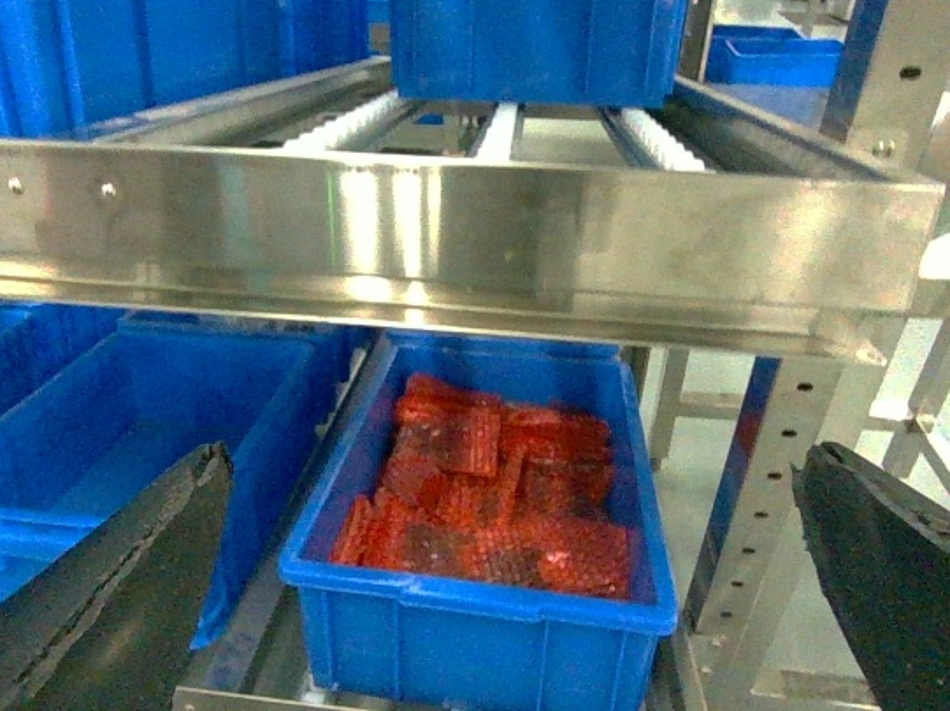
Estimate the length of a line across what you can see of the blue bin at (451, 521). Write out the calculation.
True size ≈ 34.6 cm
Edge pixels: (304, 512), (661, 535)
Size in the image = √((661 − 304)² + (535 − 512)²) = 358 px
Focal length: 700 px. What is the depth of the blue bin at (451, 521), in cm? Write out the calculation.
Distance from the camera = focal length × true size / size in the image = 700 × 34.6 / 358 = 67.7 cm
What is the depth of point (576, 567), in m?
0.721
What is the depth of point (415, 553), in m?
0.724
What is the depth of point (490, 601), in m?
0.594
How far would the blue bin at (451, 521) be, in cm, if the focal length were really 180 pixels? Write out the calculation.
Distance from the camera = focal length × true size / size in the image = 180 × 34.6 / 358 = 17.4 cm
